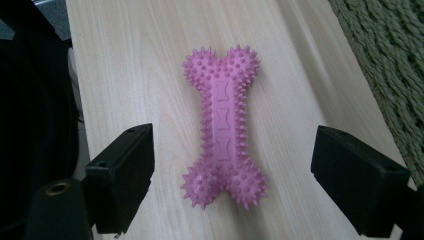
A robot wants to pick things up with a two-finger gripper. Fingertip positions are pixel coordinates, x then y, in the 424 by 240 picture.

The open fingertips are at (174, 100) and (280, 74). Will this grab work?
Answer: Yes

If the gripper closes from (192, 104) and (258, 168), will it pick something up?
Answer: No

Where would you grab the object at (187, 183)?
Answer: [[188, 127], [259, 124]]

